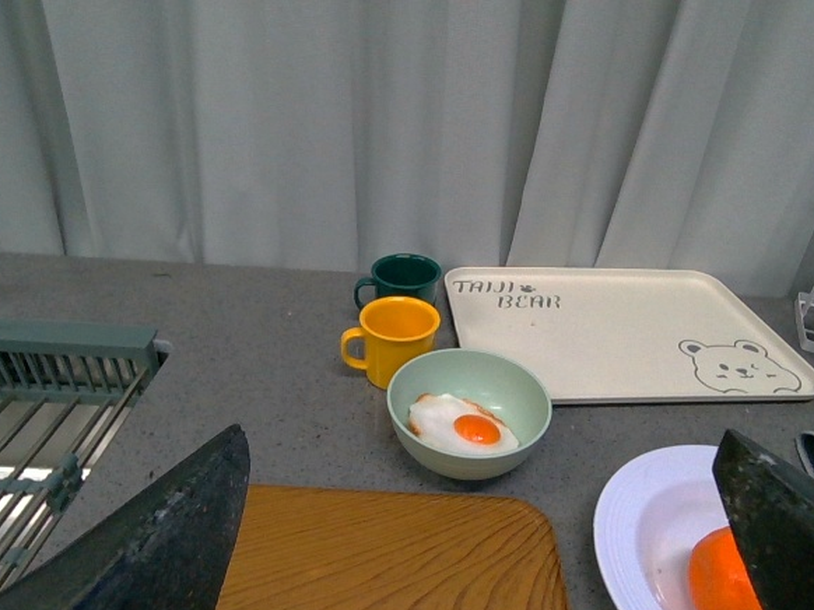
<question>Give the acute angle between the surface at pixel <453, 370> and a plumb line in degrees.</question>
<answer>30 deg.</answer>
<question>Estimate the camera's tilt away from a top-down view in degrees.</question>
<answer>61 deg.</answer>
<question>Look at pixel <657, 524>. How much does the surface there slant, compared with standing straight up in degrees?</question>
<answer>48 deg.</answer>
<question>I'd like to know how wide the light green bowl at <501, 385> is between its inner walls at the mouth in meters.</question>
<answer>0.126m.</answer>
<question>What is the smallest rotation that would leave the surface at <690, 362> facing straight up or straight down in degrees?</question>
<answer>2 deg.</answer>
